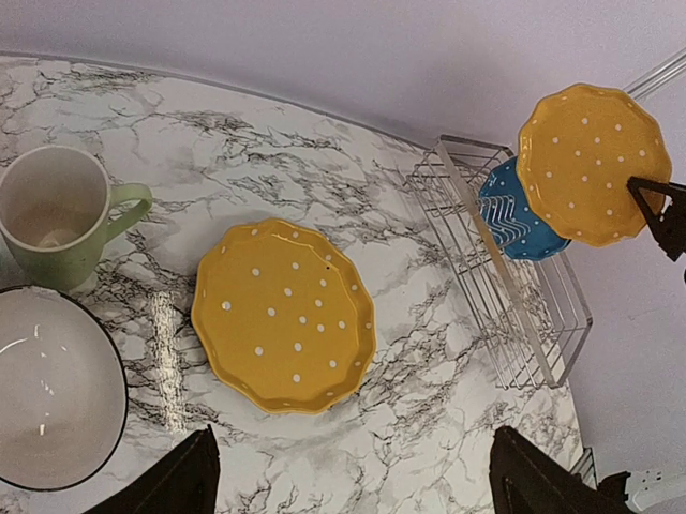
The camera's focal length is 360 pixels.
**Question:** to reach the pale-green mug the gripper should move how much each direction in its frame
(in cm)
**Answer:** left 22.3 centimetres, up 4.6 centimetres and forward 15.0 centimetres

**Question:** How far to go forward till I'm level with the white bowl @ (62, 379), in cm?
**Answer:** 8.9 centimetres

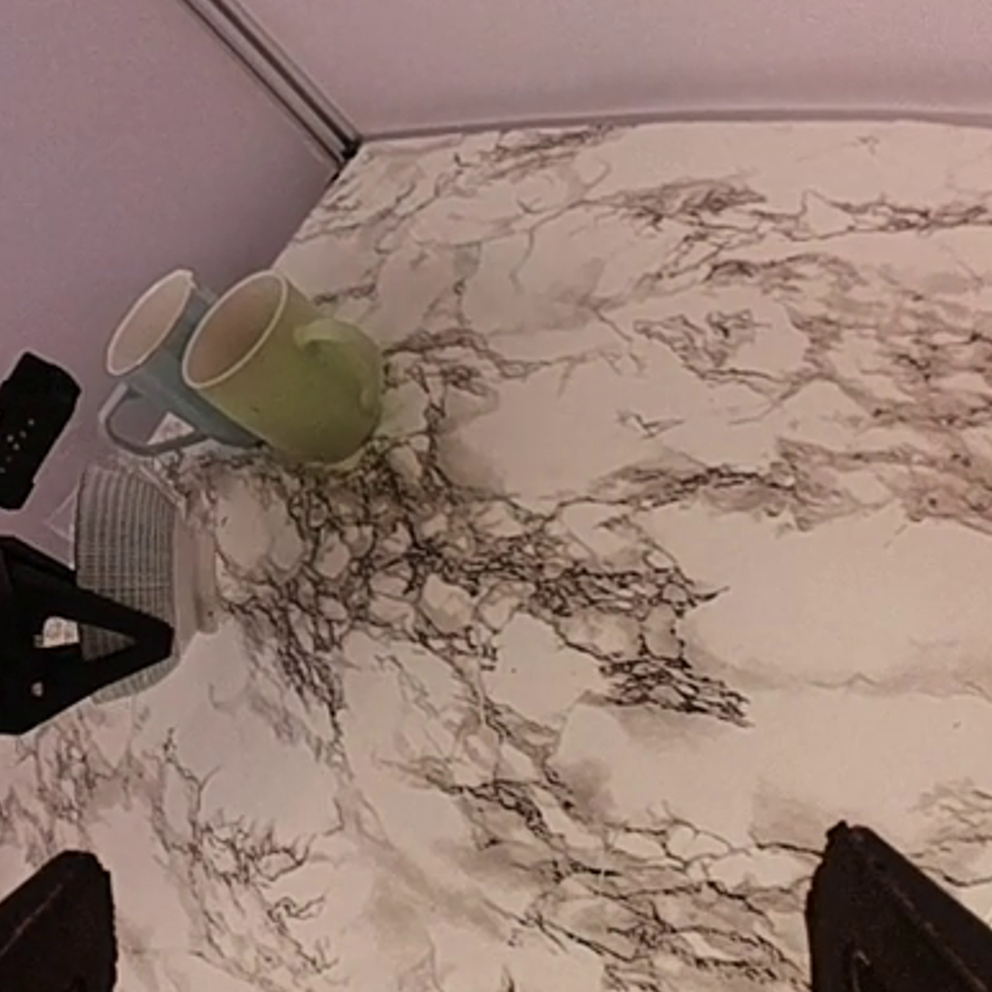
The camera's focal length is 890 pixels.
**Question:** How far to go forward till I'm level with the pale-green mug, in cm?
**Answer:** 38.2 centimetres

